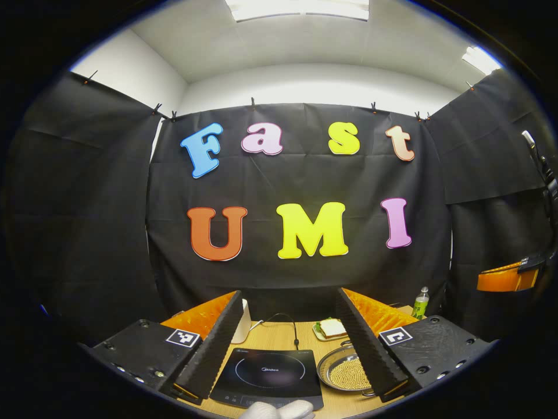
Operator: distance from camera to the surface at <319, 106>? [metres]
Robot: 0.996 metres
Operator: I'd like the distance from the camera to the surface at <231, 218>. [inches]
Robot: 35.3 inches
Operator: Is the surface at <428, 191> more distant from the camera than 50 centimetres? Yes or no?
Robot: yes
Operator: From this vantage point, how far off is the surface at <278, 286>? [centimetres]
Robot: 83.0 centimetres
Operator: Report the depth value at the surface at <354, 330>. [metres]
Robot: 0.088 metres
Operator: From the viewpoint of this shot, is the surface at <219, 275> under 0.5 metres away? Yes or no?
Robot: no
